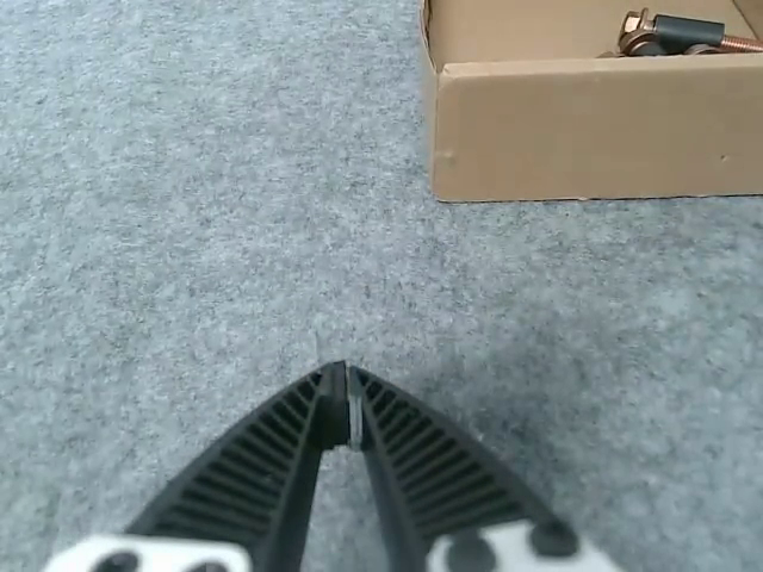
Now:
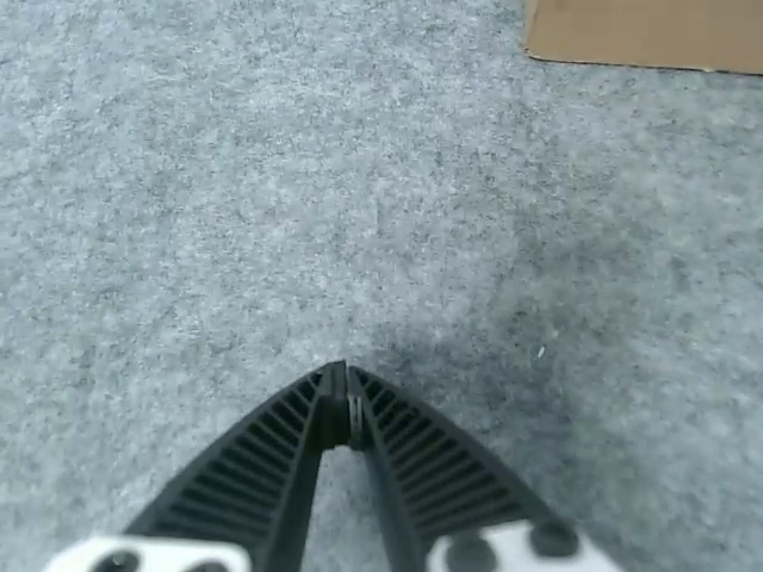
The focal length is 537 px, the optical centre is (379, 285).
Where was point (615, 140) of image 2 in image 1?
[514, 262]
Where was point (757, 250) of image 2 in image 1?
[644, 345]
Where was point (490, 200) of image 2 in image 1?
[414, 324]
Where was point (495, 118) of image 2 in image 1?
[413, 253]
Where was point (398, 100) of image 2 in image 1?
[330, 245]
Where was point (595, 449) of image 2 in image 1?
hidden
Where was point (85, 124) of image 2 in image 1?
[54, 290]
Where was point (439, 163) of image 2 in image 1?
[368, 296]
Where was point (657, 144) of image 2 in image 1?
[549, 263]
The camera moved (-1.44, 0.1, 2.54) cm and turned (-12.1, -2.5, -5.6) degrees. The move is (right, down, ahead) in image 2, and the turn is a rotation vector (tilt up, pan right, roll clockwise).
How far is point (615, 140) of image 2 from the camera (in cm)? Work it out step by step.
Match in image 1: (514, 262)
Lens distortion: small
With the camera's turn undone = (514, 262) rotated by (12.1, 2.5, 5.6) degrees = (551, 160)
Parallax in x = 551 − 615 = -64 px
Pixels from centre = 551 − 379 = 172 px
Depth = (focal length × move right − pixels from centre × move ahead) / parallax = (537 × (-1.44) − 172 × 2.54) / (-64) = (-773.28 − 436.88) / (-64) = -1210.16 / (-64) = 18.9 cm
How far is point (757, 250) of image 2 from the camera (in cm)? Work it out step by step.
Match in image 1: (644, 345)
Lens distortion: small
With the camera's turn undone = (644, 345) rotated by (12.1, 2.5, 5.6) degrees = (670, 259)
Parallax in x = 670 − 757 = -87 px
Pixels from centre = 670 − 379 = 291 px
Depth = (focal length × move right − pixels from centre × move ahead) / parallax = (537 × (-1.44) − 291 × 2.54) / (-87) = (-773.28 − 739.14) / (-87) = -1512.42 / (-87) = 17.4 cm
